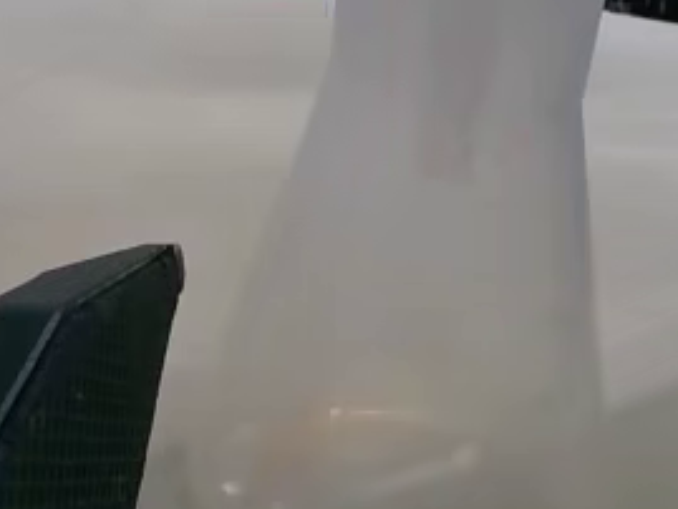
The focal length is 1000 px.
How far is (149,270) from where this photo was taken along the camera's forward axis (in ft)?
0.309

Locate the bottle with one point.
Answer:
(412, 298)

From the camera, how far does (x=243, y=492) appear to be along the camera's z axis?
20.8 cm

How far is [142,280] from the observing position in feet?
0.304

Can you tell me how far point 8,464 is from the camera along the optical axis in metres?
0.066

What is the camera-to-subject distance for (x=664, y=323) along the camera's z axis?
0.302 metres

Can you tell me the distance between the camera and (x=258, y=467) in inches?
8.40

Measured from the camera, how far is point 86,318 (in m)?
0.080

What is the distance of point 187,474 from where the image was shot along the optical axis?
21.1cm
